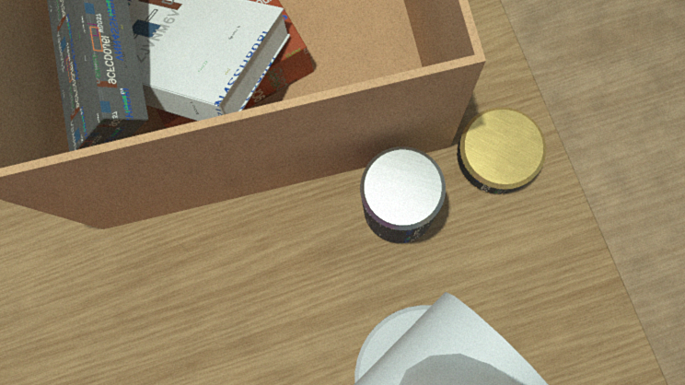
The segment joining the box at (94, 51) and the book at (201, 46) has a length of 0.095 metres.
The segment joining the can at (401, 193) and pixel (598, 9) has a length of 1.052 metres.
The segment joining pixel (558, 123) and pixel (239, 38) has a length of 0.924 metres.
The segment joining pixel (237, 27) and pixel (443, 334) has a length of 0.336 metres.
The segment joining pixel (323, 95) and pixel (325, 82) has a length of 0.239 metres.
